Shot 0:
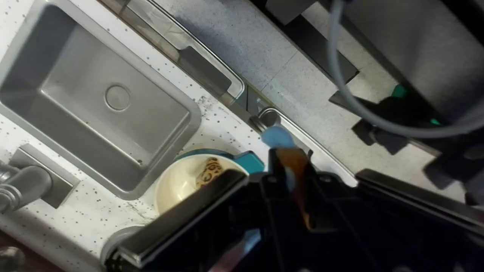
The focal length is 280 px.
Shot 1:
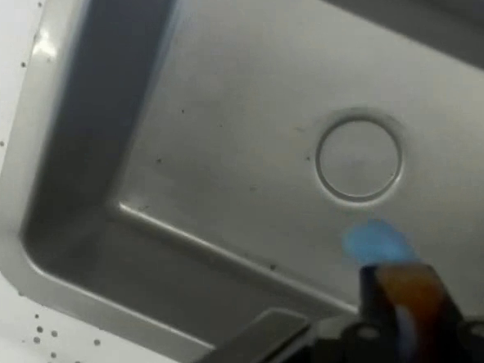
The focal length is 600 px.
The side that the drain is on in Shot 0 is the left.
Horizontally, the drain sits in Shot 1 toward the right.
